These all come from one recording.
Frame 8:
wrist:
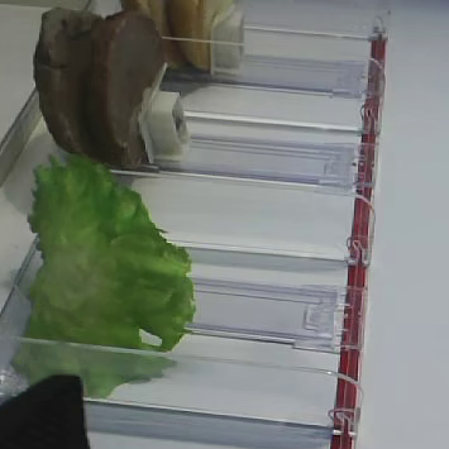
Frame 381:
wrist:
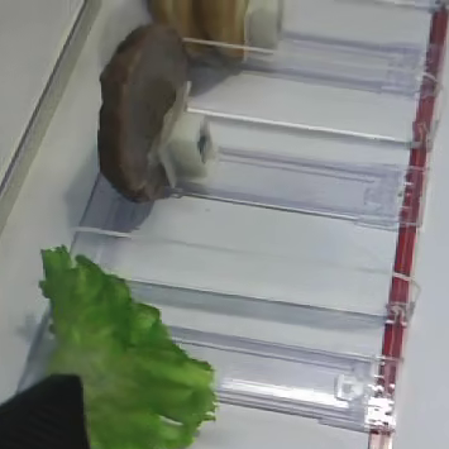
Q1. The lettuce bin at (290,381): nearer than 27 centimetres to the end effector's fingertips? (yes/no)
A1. yes

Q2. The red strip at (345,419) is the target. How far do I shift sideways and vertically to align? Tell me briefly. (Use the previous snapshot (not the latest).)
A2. Approximately 1.6 centimetres to the right and 10.5 centimetres down.

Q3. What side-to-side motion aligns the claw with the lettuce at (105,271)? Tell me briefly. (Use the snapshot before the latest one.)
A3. Just about 9.4 centimetres to the left.

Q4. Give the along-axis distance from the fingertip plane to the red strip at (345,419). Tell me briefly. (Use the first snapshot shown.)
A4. Something like 15.3 centimetres.

